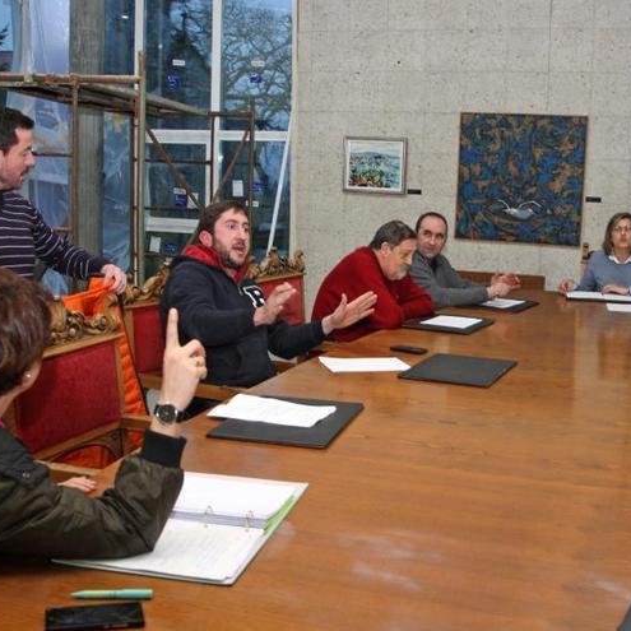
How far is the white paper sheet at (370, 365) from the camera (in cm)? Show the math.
Edges: (322, 364), (410, 365)
True span ~ 31.3 cm
Apparent span = sqrt((410 - 322)**2 + (365 - 364)**2) = 88 px
Focal length ~ 1010 px
Depth = focal length * true span / apparent span = 1010 * 31.3 / 88 = 359.2 cm
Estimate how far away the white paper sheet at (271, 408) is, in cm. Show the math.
Edges: (207, 415), (336, 407)
True span ~ 35.0 cm
Apparent span = sqrt((336 - 207)**2 + (415 - 407)**2) = 129 px
Depth = focal length * true span / apparent span = 1010 * 35.0 / 129 = 274.0 cm
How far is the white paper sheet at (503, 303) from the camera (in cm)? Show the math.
Edges: (484, 301), (524, 303)
True span ~ 22.0 cm
Apparent span = sqrt((524 - 484)**2 + (303 - 301)**2) = 40 px
Depth = focal length * true span / apparent span = 1010 * 22.0 / 40 = 555.5 cm
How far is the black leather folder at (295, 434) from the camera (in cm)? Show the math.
Edges: (207, 434), (363, 407)
True span ~ 40.2 cm
Apparent span = sqrt((363 - 207)**2 + (434 - 407)**2) = 158 px
Depth = focal length * true span / apparent span = 1010 * 40.2 / 158 = 257.0 cm
